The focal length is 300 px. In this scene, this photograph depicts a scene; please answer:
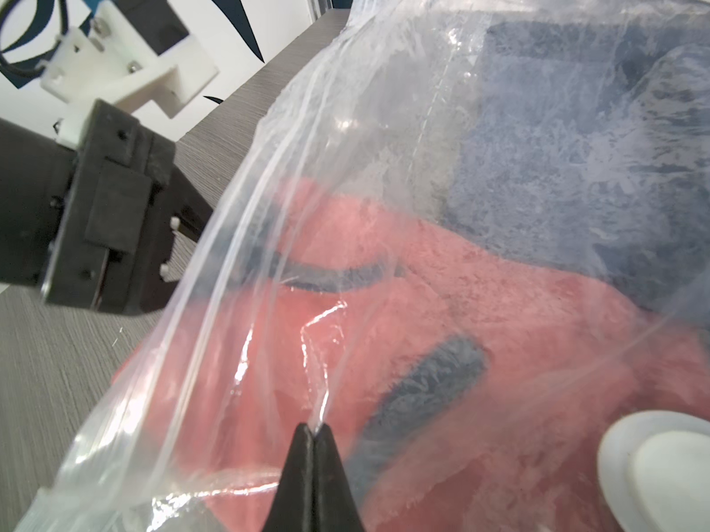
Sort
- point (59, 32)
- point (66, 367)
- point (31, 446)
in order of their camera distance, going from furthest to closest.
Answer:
point (59, 32) → point (66, 367) → point (31, 446)

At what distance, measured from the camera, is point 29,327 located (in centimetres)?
28.9

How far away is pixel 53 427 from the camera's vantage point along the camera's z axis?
22.0cm

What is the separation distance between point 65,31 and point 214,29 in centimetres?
20.0

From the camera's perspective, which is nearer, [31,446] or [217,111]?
[31,446]

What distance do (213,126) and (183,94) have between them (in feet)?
1.125

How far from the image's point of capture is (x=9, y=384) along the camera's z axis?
25.4 cm

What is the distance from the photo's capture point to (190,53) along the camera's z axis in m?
0.136

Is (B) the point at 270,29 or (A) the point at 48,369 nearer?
(A) the point at 48,369

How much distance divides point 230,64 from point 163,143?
1.610 ft

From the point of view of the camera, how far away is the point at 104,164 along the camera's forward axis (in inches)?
3.94

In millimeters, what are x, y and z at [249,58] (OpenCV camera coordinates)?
(-190, -346, 516)

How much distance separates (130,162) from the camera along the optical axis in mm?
108

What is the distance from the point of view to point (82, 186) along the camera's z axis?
95 millimetres

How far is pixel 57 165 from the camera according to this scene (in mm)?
97

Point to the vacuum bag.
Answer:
(370, 138)

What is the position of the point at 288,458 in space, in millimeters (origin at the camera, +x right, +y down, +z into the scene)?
(-18, 47, 76)

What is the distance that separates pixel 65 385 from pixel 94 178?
0.829ft
